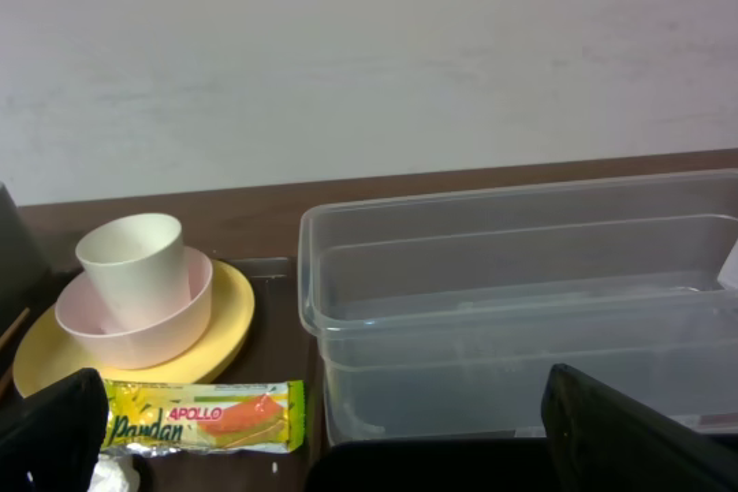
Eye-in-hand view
In the left-right direction, how far is the cup near (145, 258) from the fingers?
11.5cm left
In the left-right direction, how far is the pink bowl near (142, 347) from the fingers?
12.4cm left
In the left-right direction, how far is the green-and-orange snack wrapper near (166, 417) from the fingers?
9.2cm left
How far in front of the tool tip does the pink bowl sit along the gripper's axis, ignoring sideways offset?
18.2cm
